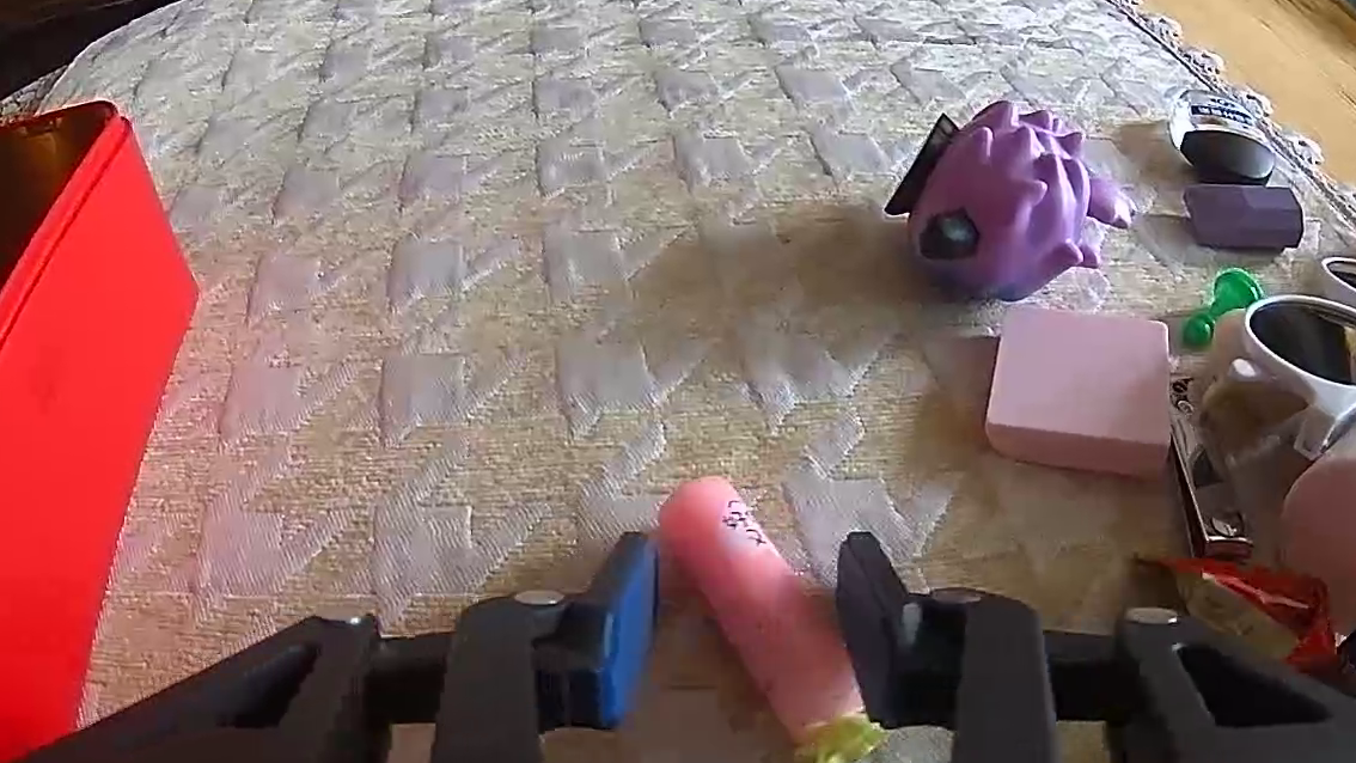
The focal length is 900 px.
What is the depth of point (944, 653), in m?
0.098
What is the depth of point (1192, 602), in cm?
15.9
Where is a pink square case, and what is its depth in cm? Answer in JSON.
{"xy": [1079, 389], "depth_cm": 19.3}
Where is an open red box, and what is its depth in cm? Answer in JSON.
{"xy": [38, 383], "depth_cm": 14.1}
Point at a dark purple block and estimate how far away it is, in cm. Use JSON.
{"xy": [1240, 215], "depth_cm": 24.4}
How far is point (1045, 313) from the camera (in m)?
0.211
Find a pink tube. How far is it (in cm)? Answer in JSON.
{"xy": [756, 598], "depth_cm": 15.2}
